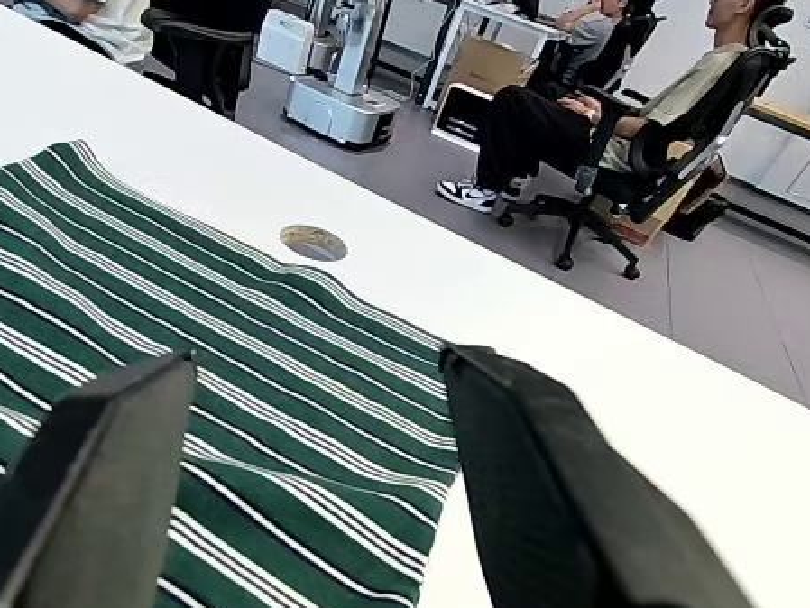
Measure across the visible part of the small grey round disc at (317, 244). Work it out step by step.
Actual size ≈ 5.0 cm
Edges: (280, 232), (347, 254)
Size in pixels = √((347 − 280)² + (254 − 232)²) = 71 px
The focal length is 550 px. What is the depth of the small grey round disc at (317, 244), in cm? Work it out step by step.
Distance from the camera = focal length × actual size ÷ size in pixels = 550 × 5.0 ÷ 71 = 38.7 cm
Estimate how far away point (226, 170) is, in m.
0.446
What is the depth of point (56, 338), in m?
0.254
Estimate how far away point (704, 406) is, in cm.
35.8
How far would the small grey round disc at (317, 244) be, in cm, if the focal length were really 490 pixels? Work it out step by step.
Distance from the camera = focal length × actual size ÷ size in pixels = 490 × 5.0 ÷ 71 = 34.5 cm
